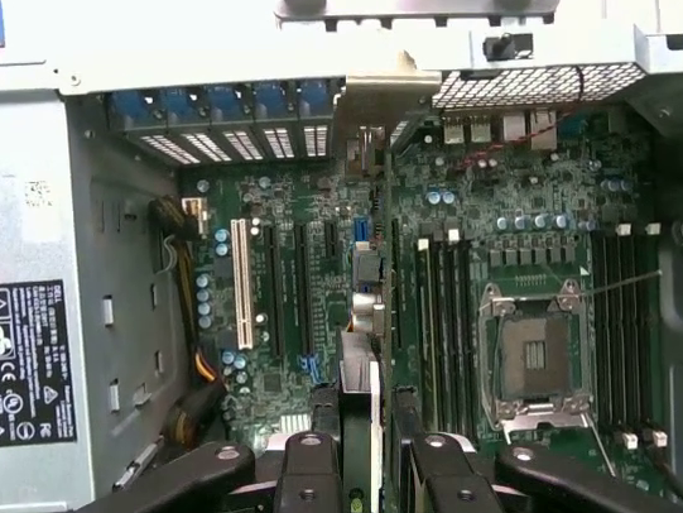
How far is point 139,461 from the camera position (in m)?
0.239

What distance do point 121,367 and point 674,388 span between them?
354 millimetres

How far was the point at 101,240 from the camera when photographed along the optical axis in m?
0.217

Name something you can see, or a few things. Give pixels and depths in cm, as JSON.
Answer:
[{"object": "empty processor socket", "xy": [535, 355], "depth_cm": 34.7}, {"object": "blue slot covers", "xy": [229, 108], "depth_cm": 22.3}, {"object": "motherboard", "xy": [279, 383], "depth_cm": 34.0}, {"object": "power supply", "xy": [9, 365], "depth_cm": 19.2}, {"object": "gpu", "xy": [359, 365], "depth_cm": 14.6}]

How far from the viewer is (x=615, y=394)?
1.133ft

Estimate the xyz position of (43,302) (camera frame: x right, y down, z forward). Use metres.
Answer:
(-0.117, 0.018, 0.192)

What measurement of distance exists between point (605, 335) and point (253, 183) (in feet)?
0.873

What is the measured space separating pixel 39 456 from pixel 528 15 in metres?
0.401

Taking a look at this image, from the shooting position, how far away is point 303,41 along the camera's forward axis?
0.189 meters

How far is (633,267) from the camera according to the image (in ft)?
1.140

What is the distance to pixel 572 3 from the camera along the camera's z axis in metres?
0.365

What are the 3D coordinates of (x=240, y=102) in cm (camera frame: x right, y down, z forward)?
(-4.6, -6.9, 22.4)

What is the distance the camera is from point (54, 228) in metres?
0.192

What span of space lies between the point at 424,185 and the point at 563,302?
0.125 m

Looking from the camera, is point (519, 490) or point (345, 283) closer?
point (519, 490)

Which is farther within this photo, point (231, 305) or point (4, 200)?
point (231, 305)

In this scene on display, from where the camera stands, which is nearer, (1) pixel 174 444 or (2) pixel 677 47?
(2) pixel 677 47

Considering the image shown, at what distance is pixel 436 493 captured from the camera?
0.085 m
